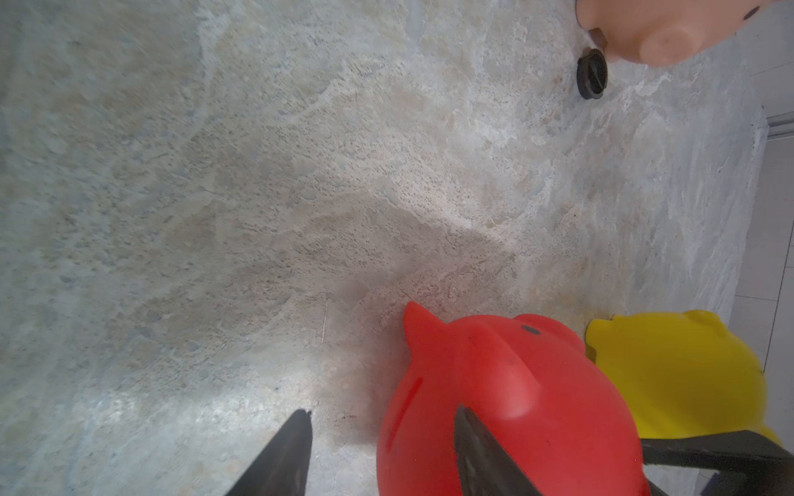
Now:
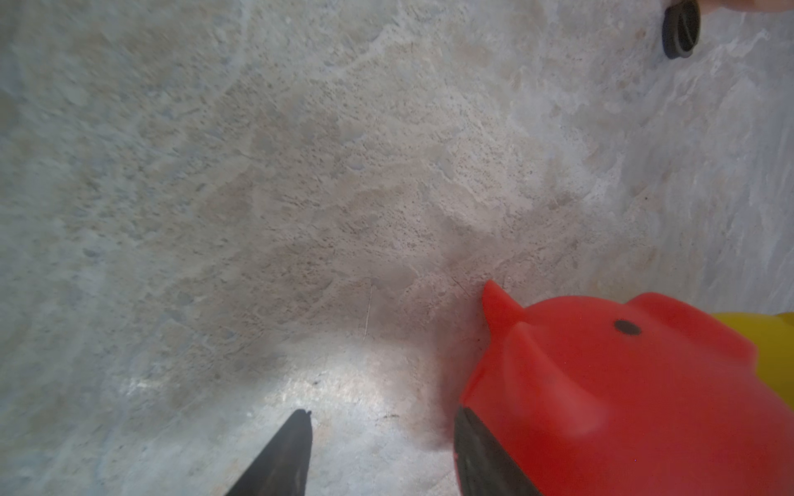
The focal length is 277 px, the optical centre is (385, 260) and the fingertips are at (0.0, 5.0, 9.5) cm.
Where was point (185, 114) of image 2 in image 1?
[154, 158]
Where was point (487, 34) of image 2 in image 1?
[422, 84]
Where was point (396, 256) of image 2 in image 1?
[349, 272]
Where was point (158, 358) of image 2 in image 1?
[128, 370]
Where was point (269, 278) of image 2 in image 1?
[232, 296]
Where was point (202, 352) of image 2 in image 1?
[169, 364]
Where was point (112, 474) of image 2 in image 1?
[82, 480]
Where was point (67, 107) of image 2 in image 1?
[48, 155]
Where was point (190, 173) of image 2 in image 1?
[159, 208]
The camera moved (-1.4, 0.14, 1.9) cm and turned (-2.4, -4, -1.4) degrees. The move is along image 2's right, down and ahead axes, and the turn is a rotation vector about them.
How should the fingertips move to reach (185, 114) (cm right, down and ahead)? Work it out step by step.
Match in image 1: (154, 158)
Lens distortion: small
Corrected for the turn = (154, 158) rotated by (2.4, 4, 1.4) degrees = (184, 145)
Disparity in y = 145 − 114 = 31 px
Pixels from centre = 145 − 260 = -115 px
Depth = (focal length × move down − pixels from centre × move ahead) / disparity = (277 × 0.14 − (-115) × 1.9) / 31 = (38.78 − (-218.5)) / 31 = 257.28 / 31 = 8.3 cm
Right of the camera ≈ -6.0 cm
Down from the camera ≈ -4.1 cm
Offset = (right, down, depth) − fingertips = (-6.0, -4.1, 8.3) − (0.0, 5.0, 9.5) = (-6.0, -9.1, -1.2) cm
Between the fingers? no
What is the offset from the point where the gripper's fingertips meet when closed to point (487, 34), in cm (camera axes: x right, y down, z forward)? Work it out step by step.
Match in image 1: (422, 84)
Lens distortion: small
Corrected for the turn = (422, 84) rotated by (2.4, 4, 1.4) degrees = (448, 66)
Disparity in x = 448 − 487 = -39 px
Pixels from centre = 448 − 385 = 63 px
Depth = (focal length × move right − pixels from centre × move ahead) / disparity = (277 × (-1.4) − 63 × 1.9) / (-39) = (-387.8 − 119.7) / (-39) = -507.5 / (-39) = 13.0 cm
Right of the camera ≈ 4.8 cm
Down from the camera ≈ -10.0 cm
Offset = (right, down, depth) − fingertips = (4.8, -10.0, 13.0) − (0.0, 5.0, 9.5) = (4.8, -15.0, 3.5) cm
Between the fingers? no
